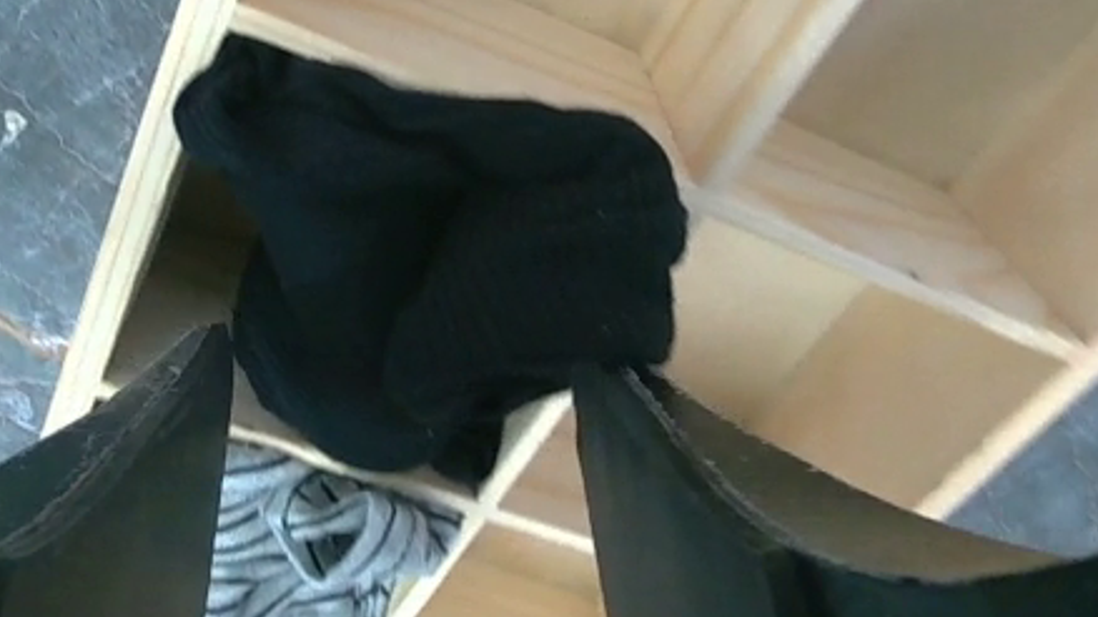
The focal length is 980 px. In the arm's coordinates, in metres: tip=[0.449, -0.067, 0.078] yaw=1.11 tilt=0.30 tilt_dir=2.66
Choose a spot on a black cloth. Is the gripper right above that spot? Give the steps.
Black cloth: at (457, 249)
Going straight down, the gripper lands at: (403, 350)
Gap right in the picture: about 0.007 m
Gap up in the picture: about 0.019 m
Picture right, in the arm's axes = (cos(yaw), sin(yaw)) = (cos(1.11), sin(1.11)) = (0.445, 0.896)
Picture up, in the arm's axes = (-sin(yaw), cos(yaw)) = (-0.896, 0.445)
Move = gap right * picture right + gap up * picture up = 0.007 * (0.445, 0.896) + 0.019 * (-0.896, 0.445) = (-0.014, 0.015) m
Target = tip + move = (0.449, -0.067) + (-0.014, 0.015) = (0.435, -0.052) m
Length of the move = sqrt((-0.014)^2 + 0.015^2) = 0.021 m
Lined up (within 0.02 m)? 0.021 >= 0.02, so no
